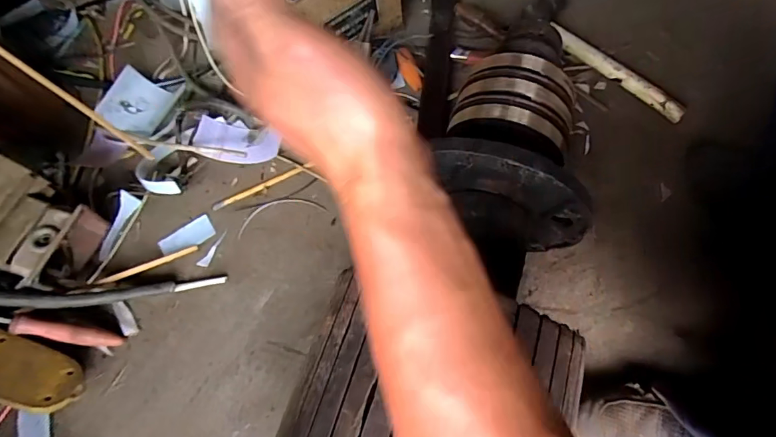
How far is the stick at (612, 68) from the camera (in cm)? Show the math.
Edge pixels: (554, 26), (684, 114)
True span: about 24.0 cm
Span in the image = sqrt((684 - 554)^2 + (114 - 26)^2) = 157 px
Focal length: about 450 px
Depth = focal length * true span / span in the image = 450 * 24.0 / 157 = 68.8 cm
